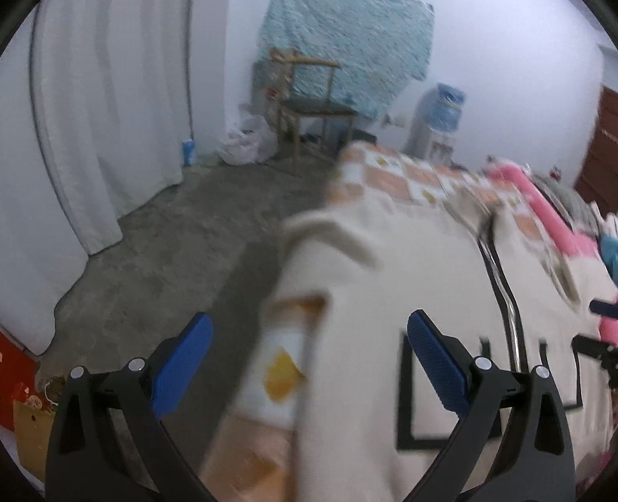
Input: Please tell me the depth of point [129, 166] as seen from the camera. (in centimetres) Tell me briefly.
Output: The depth of point [129, 166] is 91.7 cm.
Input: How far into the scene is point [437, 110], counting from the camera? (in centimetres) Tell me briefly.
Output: The picture puts point [437, 110] at a depth of 149.3 cm.
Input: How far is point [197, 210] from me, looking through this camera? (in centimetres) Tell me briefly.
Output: The distance from the camera to point [197, 210] is 112.6 cm.
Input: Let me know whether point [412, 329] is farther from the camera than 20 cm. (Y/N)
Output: N.
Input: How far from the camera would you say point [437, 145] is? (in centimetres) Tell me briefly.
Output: Point [437, 145] is at a depth of 162.1 cm.
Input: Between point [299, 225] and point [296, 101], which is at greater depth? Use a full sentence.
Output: Depth comparison of point [299, 225] and point [296, 101]: the farther is point [296, 101].
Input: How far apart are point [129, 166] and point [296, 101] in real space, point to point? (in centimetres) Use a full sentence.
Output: The direct distance between point [129, 166] and point [296, 101] works out to 108.1 cm.
